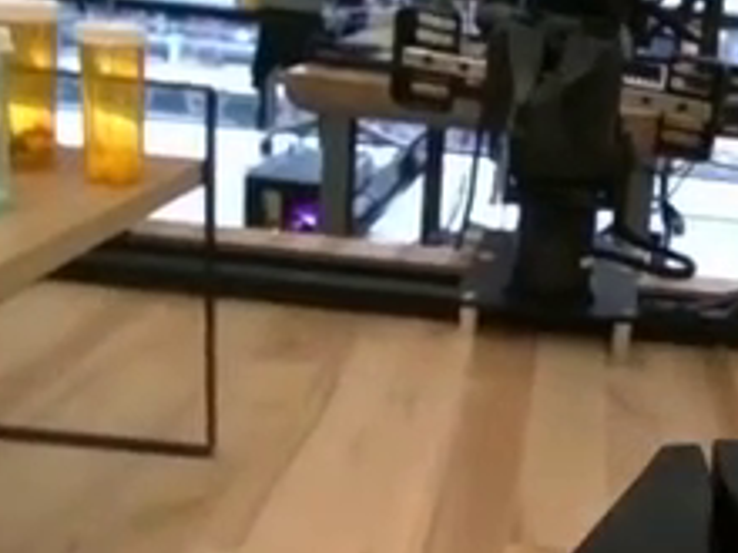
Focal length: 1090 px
What distance separates the surface at <508, 534> from the camera? Reply in plain English. It's 0.492 metres away.
What distance separates the surface at <642, 320> from the camera? Reply in plain English. It's 0.746 metres away.
What distance separates the surface at <561, 1> from the camera? Reply in plain English. It's 0.588 metres away.
